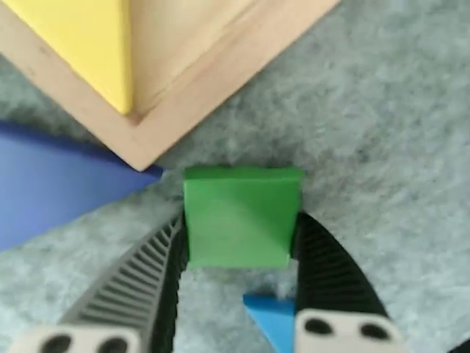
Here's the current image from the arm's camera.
### Would you say the green square is wider than 80 mm? Answer in JSON.
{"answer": false}

### Taking the blue triangle at column 273, row 315 as reference, does the yellow triangle at column 87, row 31 lie to the right or left of it in the picture? Answer in JSON.
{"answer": "left"}

### Compared with the yellow triangle at column 87, row 31, which side is the green square on in the image, left or right? Answer in JSON.
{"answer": "right"}

### The square wooden tray at column 198, row 49 is the target. Which way does the blue triangle at column 273, row 315 have to move in the image to reach it, right or left? Answer in JSON.
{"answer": "left"}

### Using the green square as the origin, is the square wooden tray at column 198, row 49 up or down along the image's vertical axis? Answer in JSON.
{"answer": "up"}

### Is the blue triangle at column 273, row 315 closer to the camera than the yellow triangle at column 87, row 31? Answer closer if so, farther if not. Answer in JSON.
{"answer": "farther"}

